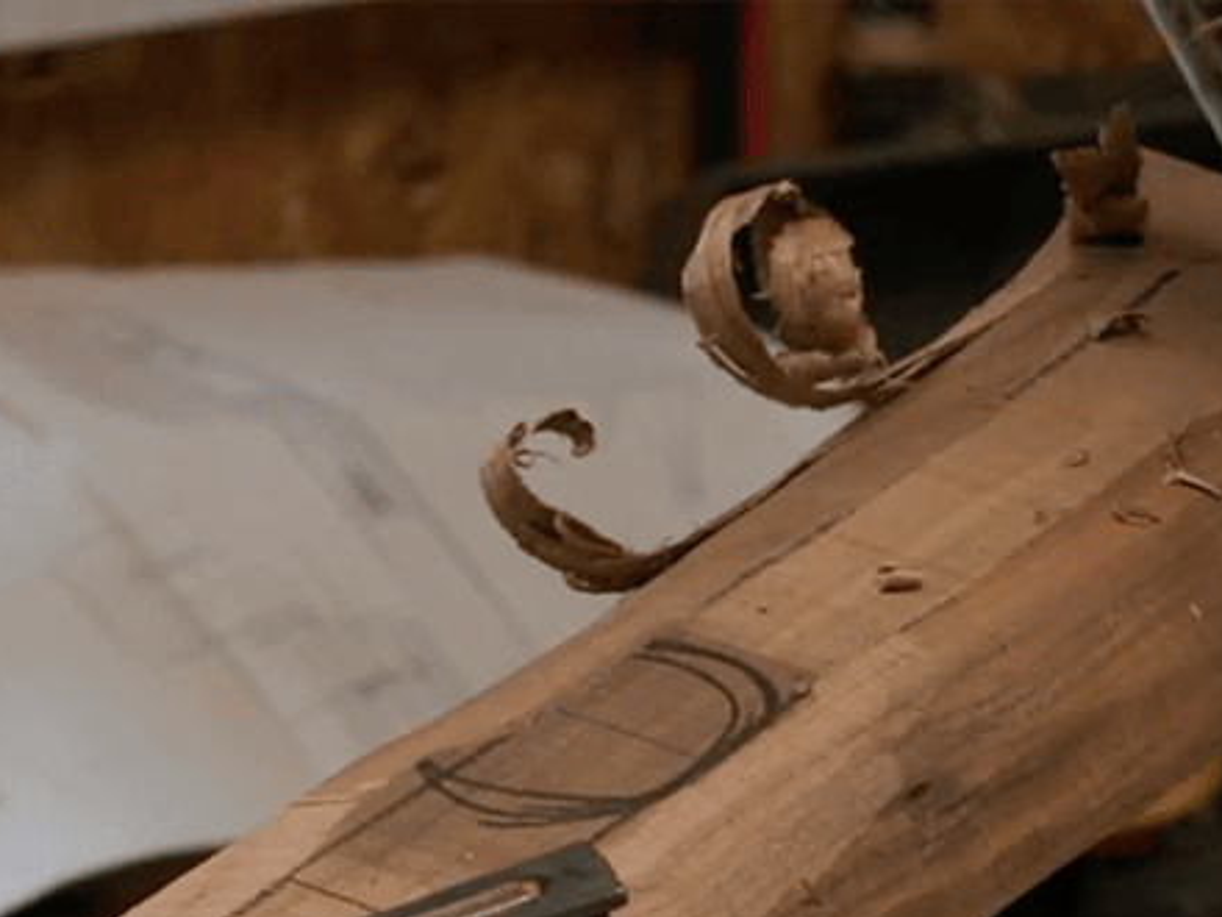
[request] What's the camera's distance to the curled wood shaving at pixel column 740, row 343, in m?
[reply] Roughly 1.29 m from the viewpoint.
